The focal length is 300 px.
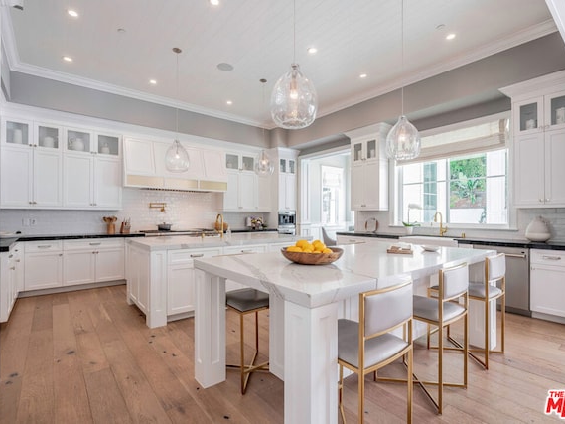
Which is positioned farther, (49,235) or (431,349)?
(49,235)

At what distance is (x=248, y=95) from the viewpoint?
534 cm

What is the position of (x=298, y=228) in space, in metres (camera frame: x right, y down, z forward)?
(0.37, 0.40, 7.13)

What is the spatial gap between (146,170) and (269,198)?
285cm

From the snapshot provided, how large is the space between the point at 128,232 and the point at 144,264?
7.67 ft

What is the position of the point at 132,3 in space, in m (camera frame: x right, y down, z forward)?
(-1.49, -2.07, 2.95)

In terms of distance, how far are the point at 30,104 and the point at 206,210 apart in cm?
330

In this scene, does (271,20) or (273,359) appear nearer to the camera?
(273,359)

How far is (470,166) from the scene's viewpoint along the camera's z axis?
4.62m

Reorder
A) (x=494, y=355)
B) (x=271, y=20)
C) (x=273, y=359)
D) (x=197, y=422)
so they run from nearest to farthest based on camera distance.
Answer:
(x=197, y=422) < (x=273, y=359) < (x=494, y=355) < (x=271, y=20)

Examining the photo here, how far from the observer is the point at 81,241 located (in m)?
4.52

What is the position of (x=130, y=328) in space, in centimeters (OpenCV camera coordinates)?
(-158, 121, 308)

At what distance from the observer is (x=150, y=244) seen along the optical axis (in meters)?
3.11

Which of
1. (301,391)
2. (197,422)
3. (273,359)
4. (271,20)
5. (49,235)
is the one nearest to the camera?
(301,391)

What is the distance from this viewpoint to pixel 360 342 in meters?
1.33

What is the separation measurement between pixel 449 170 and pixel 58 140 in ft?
20.2

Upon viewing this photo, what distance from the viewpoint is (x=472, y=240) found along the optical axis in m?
3.90

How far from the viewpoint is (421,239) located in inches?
168

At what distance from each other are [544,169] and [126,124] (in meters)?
5.95

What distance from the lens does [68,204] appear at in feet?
15.0

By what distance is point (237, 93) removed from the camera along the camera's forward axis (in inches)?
207

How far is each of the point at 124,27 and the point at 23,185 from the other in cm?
275

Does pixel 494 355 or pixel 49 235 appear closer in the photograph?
pixel 494 355
